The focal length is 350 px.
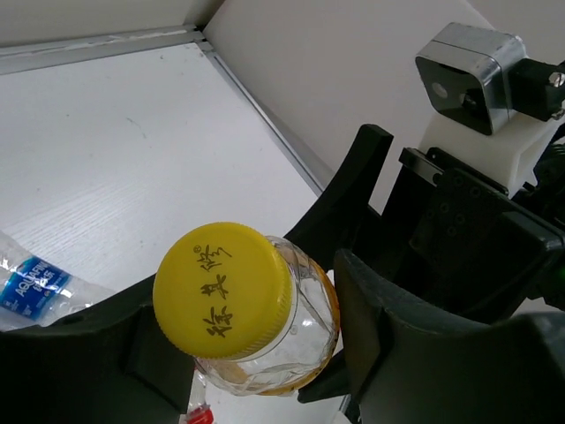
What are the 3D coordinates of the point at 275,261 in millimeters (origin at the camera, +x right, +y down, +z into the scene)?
(-2, 11, 83)

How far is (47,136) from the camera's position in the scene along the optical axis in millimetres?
459

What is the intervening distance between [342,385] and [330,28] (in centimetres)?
70.5

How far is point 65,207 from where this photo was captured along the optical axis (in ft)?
1.43

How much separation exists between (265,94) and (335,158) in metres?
0.23

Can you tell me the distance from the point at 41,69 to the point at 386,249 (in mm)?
552

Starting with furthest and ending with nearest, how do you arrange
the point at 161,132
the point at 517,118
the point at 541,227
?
the point at 161,132 → the point at 517,118 → the point at 541,227

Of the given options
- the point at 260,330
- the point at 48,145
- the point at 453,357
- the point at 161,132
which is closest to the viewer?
the point at 453,357

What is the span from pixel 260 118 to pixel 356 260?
683 mm

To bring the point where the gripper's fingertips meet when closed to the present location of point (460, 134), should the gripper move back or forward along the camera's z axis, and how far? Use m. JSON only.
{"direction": "forward", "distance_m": 0.030}

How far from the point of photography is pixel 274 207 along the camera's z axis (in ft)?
2.20

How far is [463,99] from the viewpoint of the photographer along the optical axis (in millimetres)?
160

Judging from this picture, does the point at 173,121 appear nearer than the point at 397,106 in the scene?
Yes

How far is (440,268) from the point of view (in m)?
0.17

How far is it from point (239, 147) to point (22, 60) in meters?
0.35

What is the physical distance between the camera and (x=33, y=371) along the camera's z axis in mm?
50

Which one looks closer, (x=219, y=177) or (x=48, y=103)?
(x=48, y=103)

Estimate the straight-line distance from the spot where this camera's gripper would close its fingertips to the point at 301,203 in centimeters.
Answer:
57.6

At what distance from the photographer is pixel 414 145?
719 millimetres

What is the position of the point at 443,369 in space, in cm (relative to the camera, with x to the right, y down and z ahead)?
(2.4, 2.3, 5.1)

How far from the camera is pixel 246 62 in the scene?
806 millimetres

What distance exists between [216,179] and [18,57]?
32.6 centimetres

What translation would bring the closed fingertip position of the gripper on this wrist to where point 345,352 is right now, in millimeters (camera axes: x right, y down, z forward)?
(27, 31, -30)

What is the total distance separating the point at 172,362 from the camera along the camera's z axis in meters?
0.10

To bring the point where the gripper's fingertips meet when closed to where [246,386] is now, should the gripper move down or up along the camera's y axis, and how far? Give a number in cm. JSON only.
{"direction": "down", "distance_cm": 3.9}

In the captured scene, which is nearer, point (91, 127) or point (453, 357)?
point (453, 357)

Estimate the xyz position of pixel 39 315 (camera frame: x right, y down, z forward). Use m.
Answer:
(-0.248, 0.100, 0.345)
